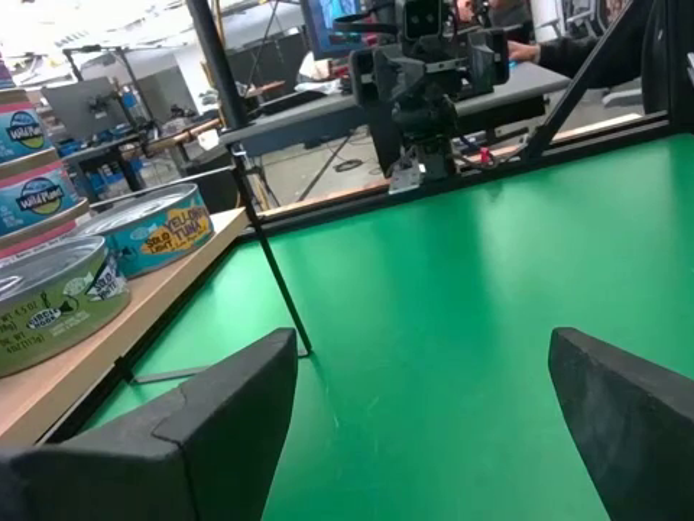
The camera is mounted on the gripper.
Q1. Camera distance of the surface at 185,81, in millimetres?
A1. 4743mm

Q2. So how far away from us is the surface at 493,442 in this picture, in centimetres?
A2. 28.0cm

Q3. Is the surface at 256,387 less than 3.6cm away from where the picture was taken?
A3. No

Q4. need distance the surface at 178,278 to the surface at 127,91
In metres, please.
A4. 4.902m

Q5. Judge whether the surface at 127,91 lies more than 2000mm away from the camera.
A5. Yes

